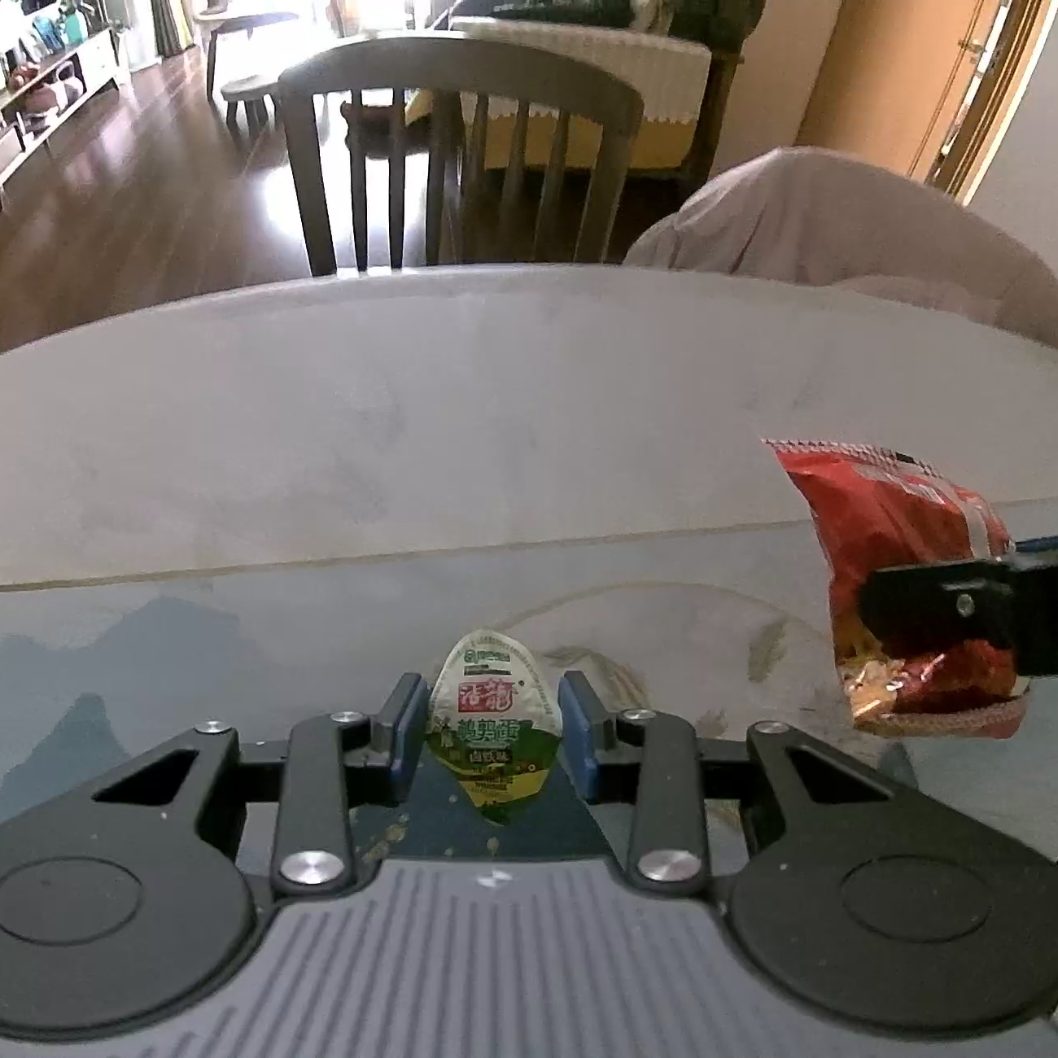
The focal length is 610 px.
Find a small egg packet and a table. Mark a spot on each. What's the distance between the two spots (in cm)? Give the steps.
Small egg packet: pixel (496, 725), depth ≈ 13.2 cm
Table: pixel (418, 424), depth ≈ 29.1 cm
Offset across the image ≈ 10.5 cm
Depth offset = 29.1 − 13.2 = 15.9 cm
Distance = √(offset across the image² + depth offset²) = √(10.5² + 15.9²) = 19.1 cm
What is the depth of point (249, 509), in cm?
26.3
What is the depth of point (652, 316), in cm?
34.0
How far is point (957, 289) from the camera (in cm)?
46.3
